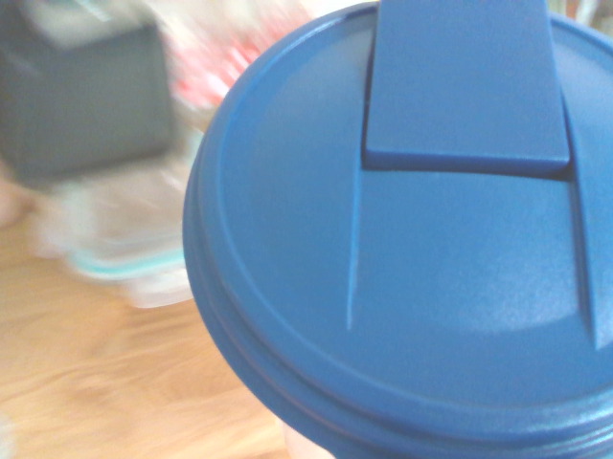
Estimate the real-world distance between the spot at (5,439) and the spot at (143,298). Answer: 13.2 centimetres.
Checking: how far is the spot at (90,266) from my camera right now? Answer: 40.5 centimetres.
Estimate the camera's range to the spot at (126,342). Answer: 44.1 centimetres.
How far is the spot at (238,395) from where the picture was taken? Answer: 42.2 centimetres.
Estimate the distance that separates the spot at (90,266) and the spot at (238,395). Answer: 13.9 centimetres.
Does the spot at (72,285) fall at a range of less than 65 centimetres from the camera? Answer: Yes.
Between the spot at (72,285) and the spot at (117,384), what's the distance? Answer: 9.1 centimetres.
So how far away from us is the spot at (143,298) in this picture? Answer: 44.2 centimetres.
